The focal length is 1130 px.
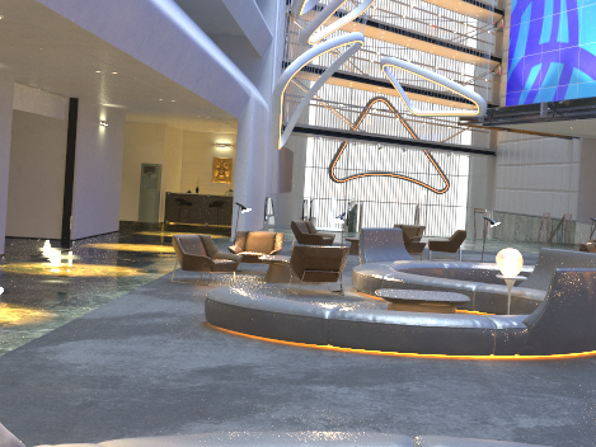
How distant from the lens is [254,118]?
34.2m

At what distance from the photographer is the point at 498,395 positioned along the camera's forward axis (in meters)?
9.66

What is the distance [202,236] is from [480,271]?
5.11 m

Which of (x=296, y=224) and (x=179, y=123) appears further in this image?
(x=179, y=123)

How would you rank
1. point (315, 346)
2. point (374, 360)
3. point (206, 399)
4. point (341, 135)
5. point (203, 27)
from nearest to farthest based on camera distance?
point (206, 399)
point (374, 360)
point (315, 346)
point (203, 27)
point (341, 135)

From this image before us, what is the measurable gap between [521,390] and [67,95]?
1938 centimetres

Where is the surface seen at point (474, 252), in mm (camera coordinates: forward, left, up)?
(31937, -5047, -820)

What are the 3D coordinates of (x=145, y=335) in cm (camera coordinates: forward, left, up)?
(1229, 161, -120)

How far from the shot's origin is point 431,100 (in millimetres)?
57498

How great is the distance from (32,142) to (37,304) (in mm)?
13663

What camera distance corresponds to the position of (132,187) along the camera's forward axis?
40.3m

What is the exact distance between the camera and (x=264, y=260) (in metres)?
19.2

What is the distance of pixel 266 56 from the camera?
39.9 meters

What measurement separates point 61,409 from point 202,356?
9.23 feet

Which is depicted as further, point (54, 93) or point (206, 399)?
point (54, 93)

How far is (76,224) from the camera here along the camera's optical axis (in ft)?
92.1

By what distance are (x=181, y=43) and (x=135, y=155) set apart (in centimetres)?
2078

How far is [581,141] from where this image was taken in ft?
152

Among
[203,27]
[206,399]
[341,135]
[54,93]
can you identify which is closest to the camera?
[206,399]

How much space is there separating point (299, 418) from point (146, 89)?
16.0 metres

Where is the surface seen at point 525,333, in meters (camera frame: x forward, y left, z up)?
(11.71, -2.39, -1.16)

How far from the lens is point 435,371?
35.4 feet

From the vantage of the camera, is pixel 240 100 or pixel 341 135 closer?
pixel 240 100
